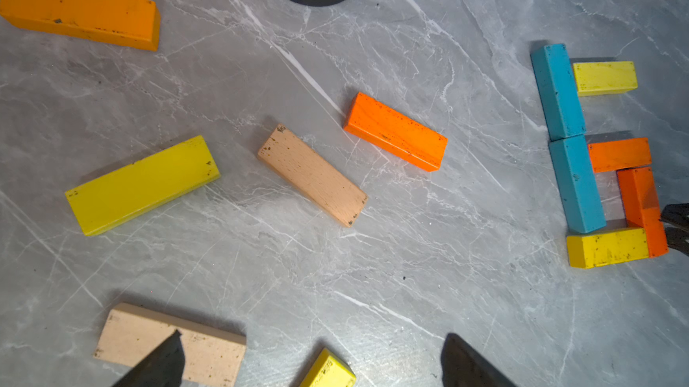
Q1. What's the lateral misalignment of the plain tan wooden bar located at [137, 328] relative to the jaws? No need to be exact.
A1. 113 mm left, approximately.

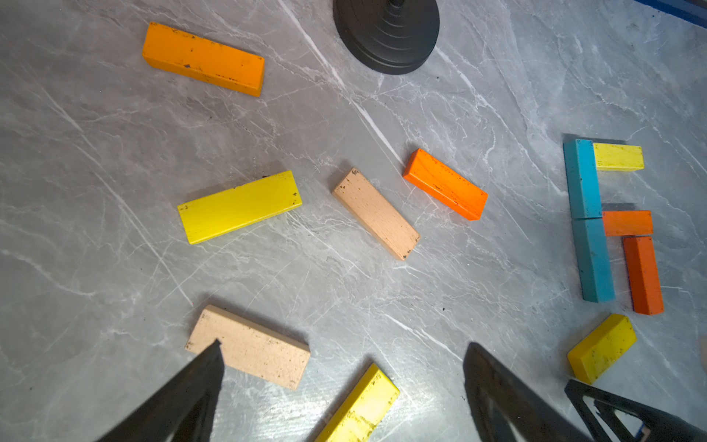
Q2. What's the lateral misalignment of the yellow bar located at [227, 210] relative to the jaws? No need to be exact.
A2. 93 mm left, approximately.

